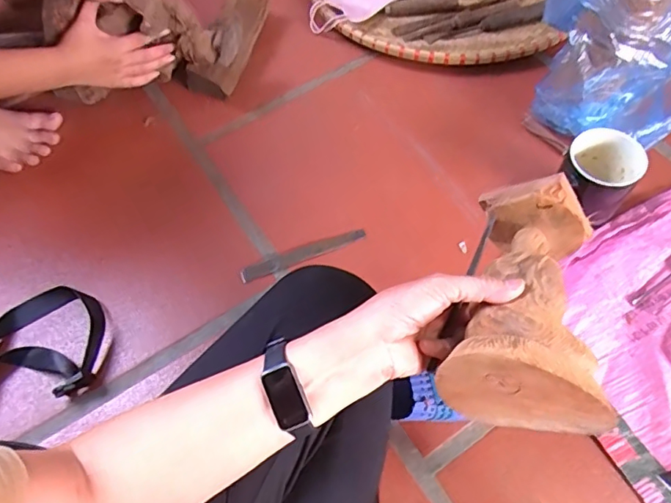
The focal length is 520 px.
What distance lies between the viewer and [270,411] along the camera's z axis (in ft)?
1.183

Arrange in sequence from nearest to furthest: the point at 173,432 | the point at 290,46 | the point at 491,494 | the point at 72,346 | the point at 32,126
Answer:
the point at 173,432 → the point at 491,494 → the point at 72,346 → the point at 32,126 → the point at 290,46

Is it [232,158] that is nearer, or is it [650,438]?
[650,438]

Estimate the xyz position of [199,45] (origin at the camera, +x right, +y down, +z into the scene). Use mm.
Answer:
(-183, -278, 696)

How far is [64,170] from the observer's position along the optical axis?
71.2cm

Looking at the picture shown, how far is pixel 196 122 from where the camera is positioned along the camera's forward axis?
735 millimetres

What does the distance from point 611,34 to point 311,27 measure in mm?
441

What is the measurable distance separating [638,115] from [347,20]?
1.451ft

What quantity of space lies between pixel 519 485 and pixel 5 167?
2.376 feet

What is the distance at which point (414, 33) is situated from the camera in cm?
82.7

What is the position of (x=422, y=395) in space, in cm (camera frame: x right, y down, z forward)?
(8.3, 13.7, 48.9)

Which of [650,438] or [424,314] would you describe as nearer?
[424,314]

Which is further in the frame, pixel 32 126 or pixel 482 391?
pixel 32 126

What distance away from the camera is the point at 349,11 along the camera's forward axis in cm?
82.7

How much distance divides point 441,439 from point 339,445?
0.168 meters

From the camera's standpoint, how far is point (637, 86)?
0.643 m

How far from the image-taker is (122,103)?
2.399 feet

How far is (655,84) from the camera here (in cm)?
65.1

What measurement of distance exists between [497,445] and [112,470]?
0.357 meters

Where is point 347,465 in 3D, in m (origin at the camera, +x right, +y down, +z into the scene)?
(0.009, 0.165, 0.397)

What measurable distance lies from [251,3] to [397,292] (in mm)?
606

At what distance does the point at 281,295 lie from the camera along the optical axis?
461 millimetres

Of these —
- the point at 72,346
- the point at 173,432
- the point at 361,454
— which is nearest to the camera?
the point at 173,432
